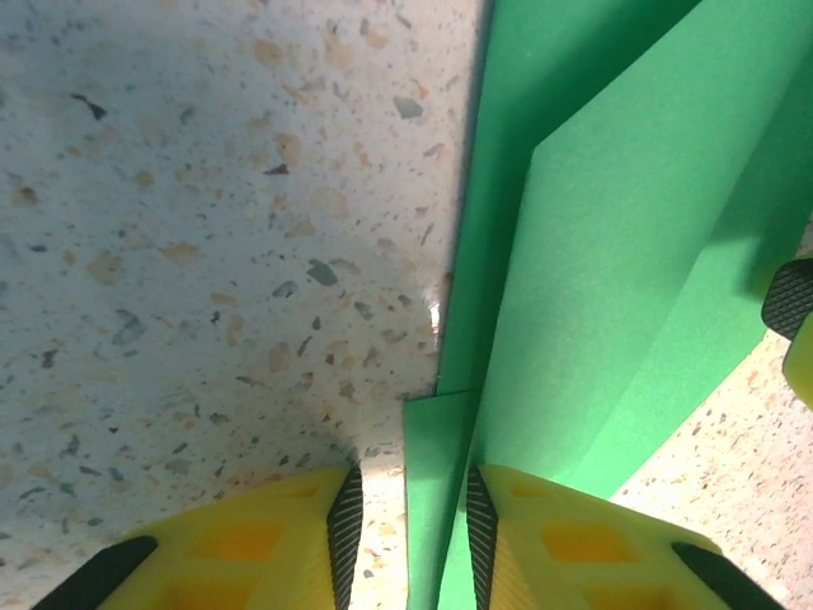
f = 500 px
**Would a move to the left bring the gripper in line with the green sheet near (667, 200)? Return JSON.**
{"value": false}

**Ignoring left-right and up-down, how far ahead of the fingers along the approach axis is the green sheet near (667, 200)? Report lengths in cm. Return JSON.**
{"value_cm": 2}

